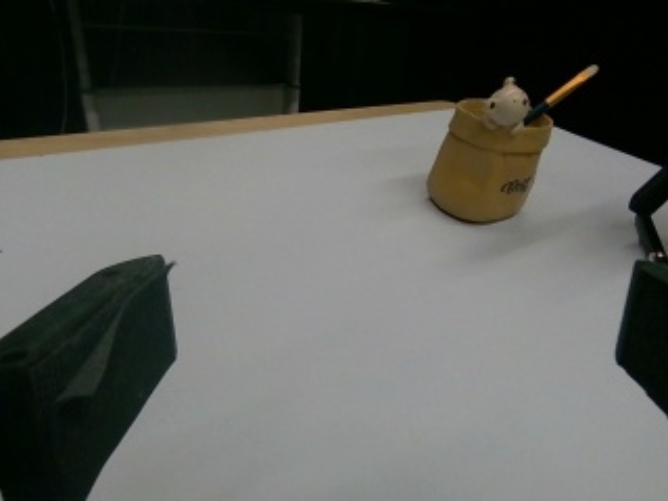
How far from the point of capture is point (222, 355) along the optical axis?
0.22 meters

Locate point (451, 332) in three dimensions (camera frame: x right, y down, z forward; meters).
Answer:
(0.065, 0.045, 0.246)

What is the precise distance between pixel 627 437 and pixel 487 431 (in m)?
0.07

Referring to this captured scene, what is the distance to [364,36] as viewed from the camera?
2142mm

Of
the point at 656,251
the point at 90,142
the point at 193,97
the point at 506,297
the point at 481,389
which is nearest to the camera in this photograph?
the point at 481,389

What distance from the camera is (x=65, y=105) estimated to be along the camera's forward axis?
153.6cm

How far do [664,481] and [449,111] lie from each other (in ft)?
1.82

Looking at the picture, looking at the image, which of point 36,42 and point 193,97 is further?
point 193,97

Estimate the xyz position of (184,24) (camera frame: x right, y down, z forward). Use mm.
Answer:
(-522, -794, 1598)

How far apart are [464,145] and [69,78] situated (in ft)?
5.18

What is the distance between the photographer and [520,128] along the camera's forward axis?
0.31 metres

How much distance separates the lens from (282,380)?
20.8 cm

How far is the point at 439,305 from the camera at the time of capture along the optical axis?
26.5cm

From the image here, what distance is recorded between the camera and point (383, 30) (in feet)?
7.02

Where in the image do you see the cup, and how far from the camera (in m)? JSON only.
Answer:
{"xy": [485, 159], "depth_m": 0.325}

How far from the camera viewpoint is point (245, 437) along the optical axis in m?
0.18

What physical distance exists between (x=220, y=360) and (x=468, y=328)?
0.13 metres

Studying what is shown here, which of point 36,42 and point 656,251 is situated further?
point 36,42
